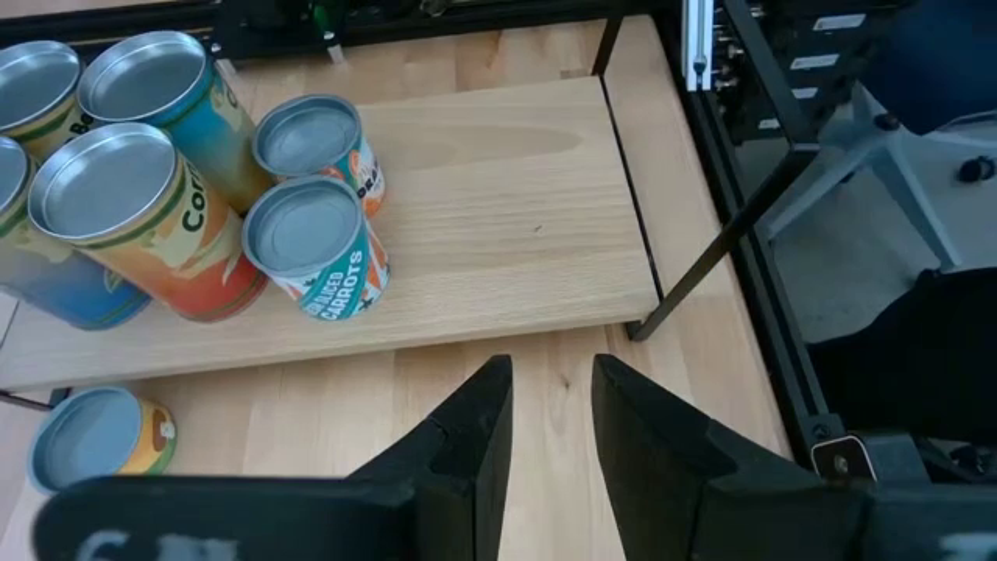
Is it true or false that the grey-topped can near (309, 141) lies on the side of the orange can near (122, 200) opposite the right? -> False
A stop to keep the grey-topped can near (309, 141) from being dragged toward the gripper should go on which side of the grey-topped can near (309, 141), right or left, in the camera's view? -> Right
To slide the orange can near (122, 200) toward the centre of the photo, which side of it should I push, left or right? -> Left
